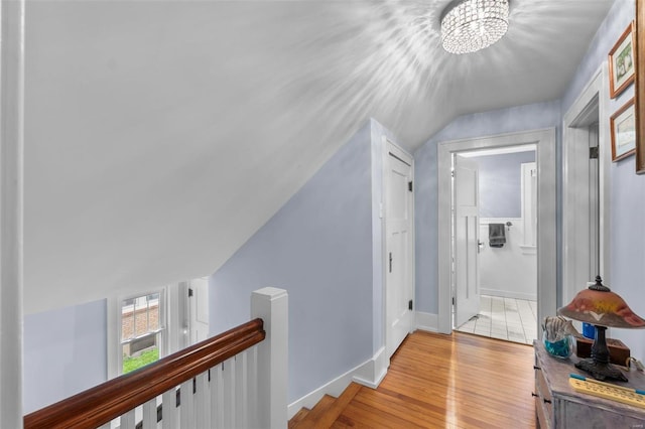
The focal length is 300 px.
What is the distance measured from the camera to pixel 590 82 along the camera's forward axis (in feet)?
5.69

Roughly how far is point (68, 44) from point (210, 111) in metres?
0.50

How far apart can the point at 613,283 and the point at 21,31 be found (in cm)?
210

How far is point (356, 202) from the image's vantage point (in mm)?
2207

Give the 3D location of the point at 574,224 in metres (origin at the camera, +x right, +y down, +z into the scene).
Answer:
(1.88, 0.07, 2.23)

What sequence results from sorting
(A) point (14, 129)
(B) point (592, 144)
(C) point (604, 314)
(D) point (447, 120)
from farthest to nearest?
(D) point (447, 120) → (B) point (592, 144) → (C) point (604, 314) → (A) point (14, 129)

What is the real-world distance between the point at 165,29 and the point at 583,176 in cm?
274

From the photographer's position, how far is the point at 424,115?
8.62 ft

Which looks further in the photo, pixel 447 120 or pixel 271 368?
pixel 447 120

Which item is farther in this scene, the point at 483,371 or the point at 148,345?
the point at 148,345

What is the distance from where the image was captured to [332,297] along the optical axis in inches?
90.0

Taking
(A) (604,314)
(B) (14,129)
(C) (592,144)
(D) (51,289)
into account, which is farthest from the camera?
(C) (592,144)

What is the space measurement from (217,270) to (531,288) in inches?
171

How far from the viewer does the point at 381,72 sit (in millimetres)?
1751

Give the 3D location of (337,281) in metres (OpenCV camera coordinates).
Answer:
(0.11, 0.51, 2.27)

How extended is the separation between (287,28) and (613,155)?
1.58 metres

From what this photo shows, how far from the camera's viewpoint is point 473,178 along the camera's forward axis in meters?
3.49

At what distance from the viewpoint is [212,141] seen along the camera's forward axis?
143cm

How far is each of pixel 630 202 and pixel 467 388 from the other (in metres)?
1.57

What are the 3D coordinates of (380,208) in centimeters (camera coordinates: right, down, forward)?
(44, -4, 229)

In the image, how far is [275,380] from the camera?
1.24 m

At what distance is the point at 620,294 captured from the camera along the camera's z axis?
1.35m

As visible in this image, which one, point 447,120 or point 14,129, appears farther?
point 447,120
